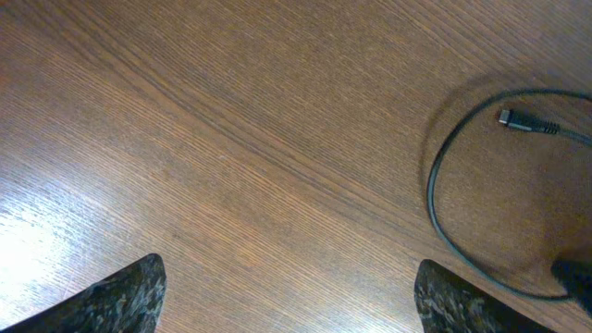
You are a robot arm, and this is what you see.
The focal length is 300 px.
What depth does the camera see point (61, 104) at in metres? In this image, the depth of point (61, 104) is roughly 0.252 m.
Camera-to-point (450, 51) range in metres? The depth of point (450, 51) is 0.262 m.
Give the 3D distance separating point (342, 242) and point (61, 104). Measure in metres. The distance of point (342, 242) from point (61, 104) is about 0.269 m.
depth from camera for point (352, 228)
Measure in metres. From where the picture was taken, point (352, 228) is about 0.266 m away.
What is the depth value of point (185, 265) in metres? From the look of it, point (185, 265) is 0.263 m from the camera.
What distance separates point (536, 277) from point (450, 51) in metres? A straight line from point (536, 277) to point (450, 51) would be 0.222 m long.
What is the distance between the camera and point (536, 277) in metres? Relative to the camera, point (536, 277) sits at a depth of 0.274 m.
